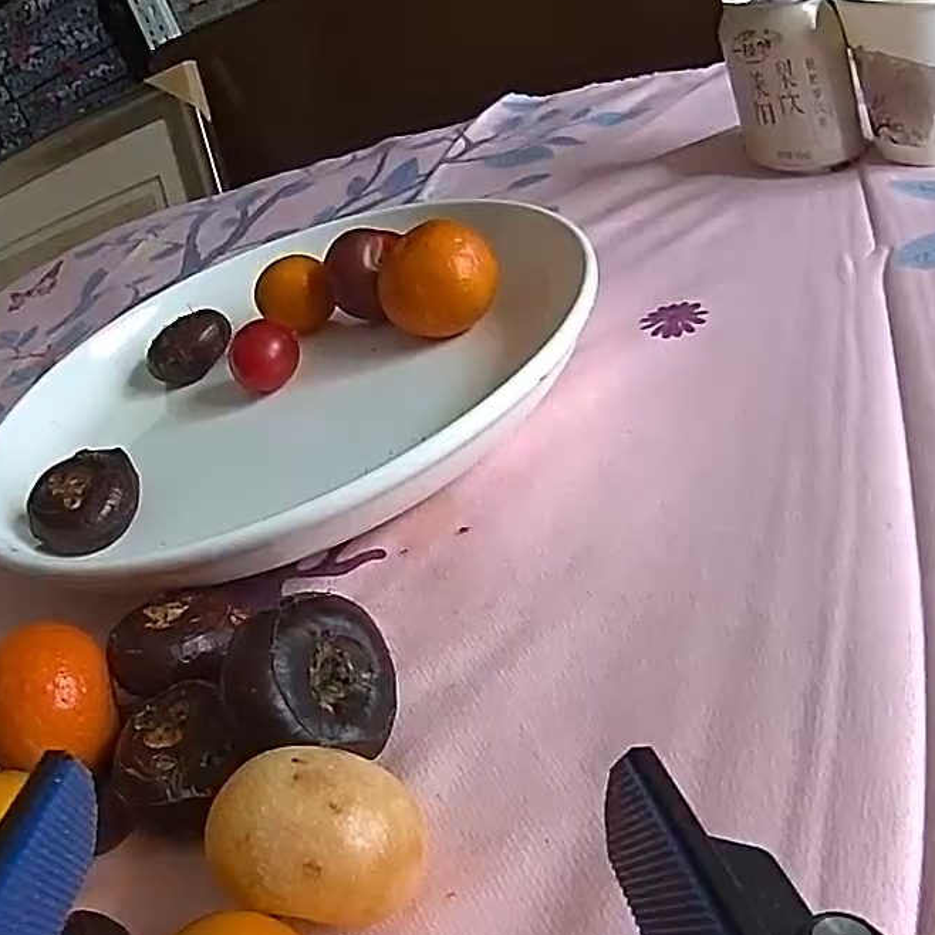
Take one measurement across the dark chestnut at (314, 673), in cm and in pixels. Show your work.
Real size ≈ 4.0 cm
Edges: (223, 670), (395, 676)
Size in the image = √((395 − 223)² + (676 − 670)²) = 172 px
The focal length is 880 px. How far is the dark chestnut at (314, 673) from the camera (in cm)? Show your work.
Distance from the camera = focal length × real size / size in the image = 880 × 4.0 / 172 = 20.5 cm
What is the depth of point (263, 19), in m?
1.109
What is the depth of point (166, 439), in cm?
35.5
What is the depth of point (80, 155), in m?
1.253
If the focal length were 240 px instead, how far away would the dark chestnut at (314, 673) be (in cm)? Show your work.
Distance from the camera = focal length × real size / size in the image = 240 × 4.0 / 172 = 5.6 cm
